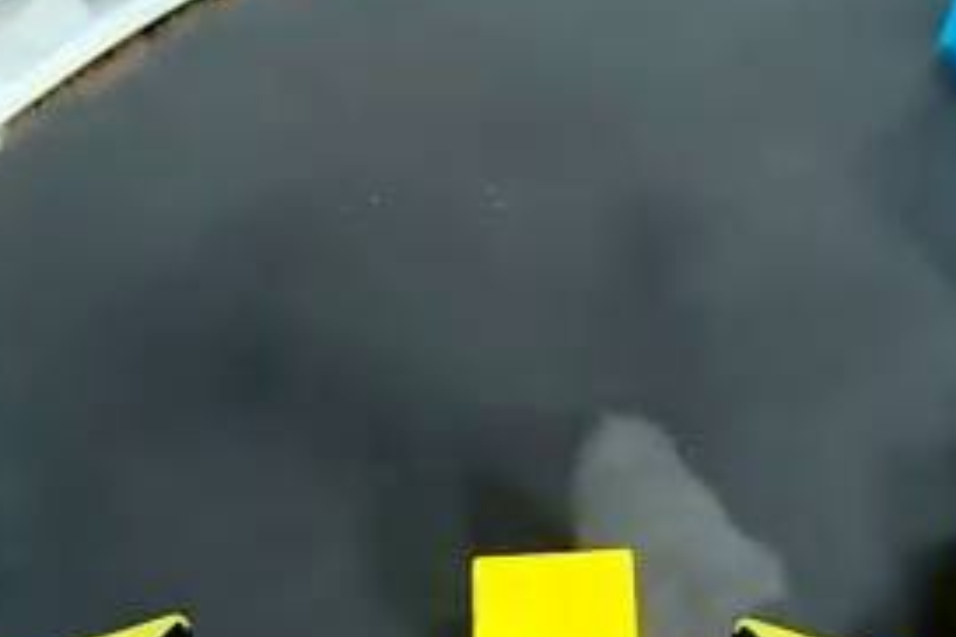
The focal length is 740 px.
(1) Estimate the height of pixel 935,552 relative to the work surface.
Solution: About 0.000 meters
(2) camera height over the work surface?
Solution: About 0.169 meters
